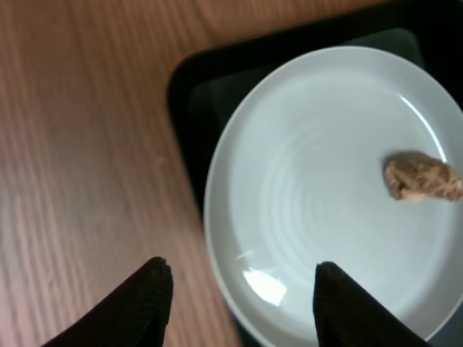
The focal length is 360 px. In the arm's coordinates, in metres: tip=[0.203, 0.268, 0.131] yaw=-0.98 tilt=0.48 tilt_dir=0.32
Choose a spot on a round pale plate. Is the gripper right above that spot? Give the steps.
Round pale plate: pixel (347, 108)
Going straight down, the gripper lands at: (213, 205)
Gap right in the image: about 0.088 m
Gap up in the image: about 0.060 m
Image right, in the arm's axes = (cos(yaw), sin(yaw)) = (cos(-0.98), sin(-0.98)) = (0.557, -0.830)
Image up, in the arm's axes = (-sin(yaw), cos(yaw)) = (0.830, 0.557)
Move = gap right * image right + gap up * image up = 0.088 * (0.557, -0.830) + 0.060 * (0.830, 0.557) = (0.099, -0.040) m
Goal = tip + move = (0.203, 0.268) + (0.099, -0.040) = (0.302, 0.228) m
Distance to move = sqrt(0.099^2 + (-0.040)^2) = 0.107 m
Lined up (within 0.02 m)? 0.107 >= 0.02, so no
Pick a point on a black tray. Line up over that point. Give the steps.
Black tray: pixel (419, 26)
Going straight down, the gripper lands at: (213, 205)
Gap right in the image: about 0.136 m
Gap up in the image: about 0.117 m
Image right, in the arm's axes = (cos(yaw), sin(yaw)) = (cos(-0.98), sin(-0.98)) = (0.557, -0.830)
Image up, in the arm's axes = (-sin(yaw), cos(yaw)) = (0.830, 0.557)
Move = gap right * image right + gap up * image up = 0.136 * (0.557, -0.830) + 0.117 * (0.830, 0.557) = (0.173, -0.048) m
Goal = tip + move = (0.203, 0.268) + (0.173, -0.048) = (0.376, 0.220) m
Distance to move = sqrt(0.173^2 + (-0.048)^2) = 0.180 m
Lined up before moving (within 0.02 m)? 0.180 >= 0.02, so no
